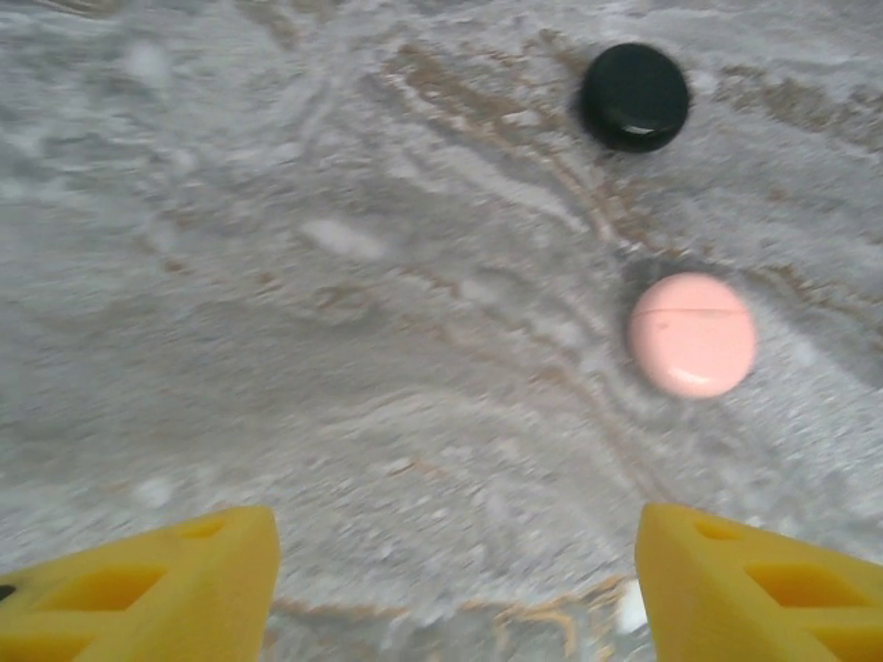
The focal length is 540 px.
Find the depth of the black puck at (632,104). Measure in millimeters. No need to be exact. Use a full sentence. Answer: The black puck at (632,104) has a depth from the camera of 229 mm.
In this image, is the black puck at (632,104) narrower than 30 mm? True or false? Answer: False
